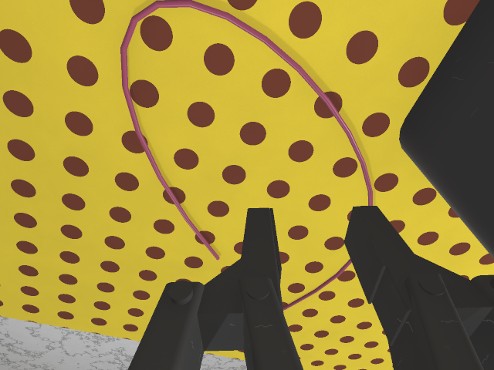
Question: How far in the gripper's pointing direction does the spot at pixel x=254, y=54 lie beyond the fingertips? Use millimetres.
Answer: 103 millimetres

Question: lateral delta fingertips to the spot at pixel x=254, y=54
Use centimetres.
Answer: left: 1.2 centimetres

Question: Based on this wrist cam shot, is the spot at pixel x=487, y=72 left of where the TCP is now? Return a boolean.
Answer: false

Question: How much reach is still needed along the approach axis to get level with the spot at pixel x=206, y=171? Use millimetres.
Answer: 106 millimetres

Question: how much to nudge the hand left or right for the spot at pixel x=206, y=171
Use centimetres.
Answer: left: 4.4 centimetres

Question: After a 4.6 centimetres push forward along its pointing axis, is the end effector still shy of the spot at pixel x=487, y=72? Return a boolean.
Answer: true

